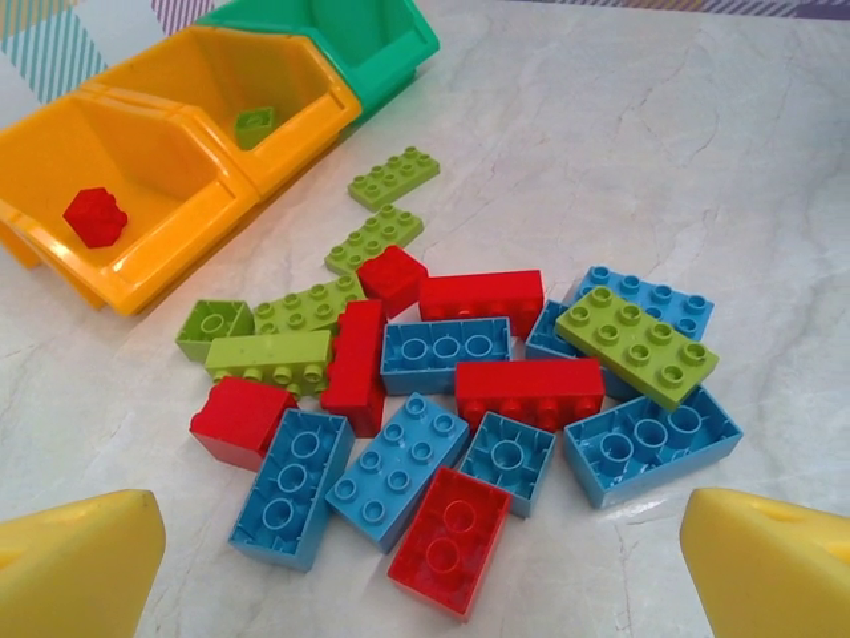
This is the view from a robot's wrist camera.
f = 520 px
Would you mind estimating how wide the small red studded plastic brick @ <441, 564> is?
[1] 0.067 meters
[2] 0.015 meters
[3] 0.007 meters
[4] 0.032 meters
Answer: 4
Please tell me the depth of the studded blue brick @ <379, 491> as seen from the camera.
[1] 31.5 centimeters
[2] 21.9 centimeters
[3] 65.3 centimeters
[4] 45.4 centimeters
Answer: 2
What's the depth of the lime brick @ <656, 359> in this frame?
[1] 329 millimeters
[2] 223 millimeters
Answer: 2
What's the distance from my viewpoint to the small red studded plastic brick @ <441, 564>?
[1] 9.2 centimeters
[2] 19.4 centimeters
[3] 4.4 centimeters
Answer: 2
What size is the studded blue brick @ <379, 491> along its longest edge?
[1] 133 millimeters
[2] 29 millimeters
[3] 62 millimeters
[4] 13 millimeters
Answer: 3
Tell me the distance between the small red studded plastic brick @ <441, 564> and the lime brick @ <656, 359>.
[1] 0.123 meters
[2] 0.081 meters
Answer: 1
